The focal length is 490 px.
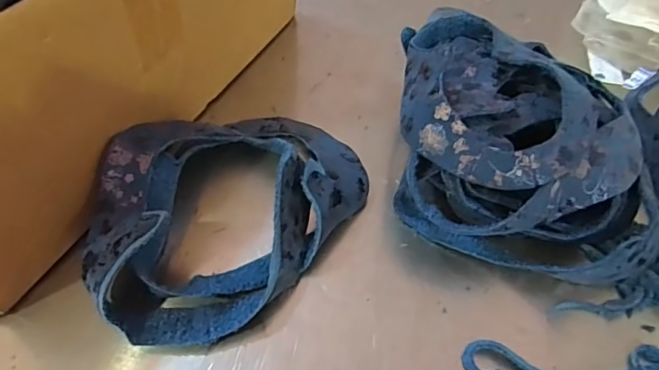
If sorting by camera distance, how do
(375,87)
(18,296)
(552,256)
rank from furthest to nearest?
1. (375,87)
2. (552,256)
3. (18,296)

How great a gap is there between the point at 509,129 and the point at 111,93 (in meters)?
0.339

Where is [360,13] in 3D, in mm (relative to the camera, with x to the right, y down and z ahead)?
(44, -243, 691)

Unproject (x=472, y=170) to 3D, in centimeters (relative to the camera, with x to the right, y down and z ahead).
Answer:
(11.6, -1.2, 39.7)

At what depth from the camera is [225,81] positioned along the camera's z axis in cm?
57.4

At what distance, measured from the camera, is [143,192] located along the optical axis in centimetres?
40.9

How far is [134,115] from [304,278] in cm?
21.1

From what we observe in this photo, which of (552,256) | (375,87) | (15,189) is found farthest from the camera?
(375,87)

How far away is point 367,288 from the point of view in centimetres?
41.0

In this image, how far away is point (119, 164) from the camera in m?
0.410

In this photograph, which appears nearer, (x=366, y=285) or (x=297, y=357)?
(x=297, y=357)

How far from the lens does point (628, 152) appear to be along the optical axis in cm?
42.4

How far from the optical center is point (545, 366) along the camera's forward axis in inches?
14.61

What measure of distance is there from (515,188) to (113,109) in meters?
0.335

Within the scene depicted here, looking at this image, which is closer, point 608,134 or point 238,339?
point 238,339

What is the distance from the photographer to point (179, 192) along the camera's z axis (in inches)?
18.82

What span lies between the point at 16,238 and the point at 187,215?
0.473 feet

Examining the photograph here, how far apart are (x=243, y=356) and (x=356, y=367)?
3.35 inches

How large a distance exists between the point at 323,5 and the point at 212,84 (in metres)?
0.239

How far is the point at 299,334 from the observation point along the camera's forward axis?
0.381m

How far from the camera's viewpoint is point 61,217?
1.290 feet

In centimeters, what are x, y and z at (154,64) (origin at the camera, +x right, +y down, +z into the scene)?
(-15.7, -10.8, 43.8)

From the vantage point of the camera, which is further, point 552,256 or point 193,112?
point 193,112
